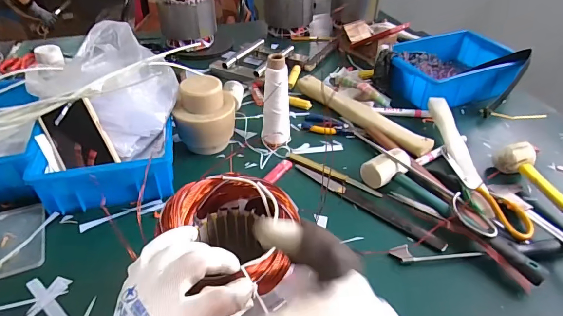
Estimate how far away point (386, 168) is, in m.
0.54
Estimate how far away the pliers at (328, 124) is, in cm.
75.2
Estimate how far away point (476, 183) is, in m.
0.62
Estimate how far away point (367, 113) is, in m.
0.76
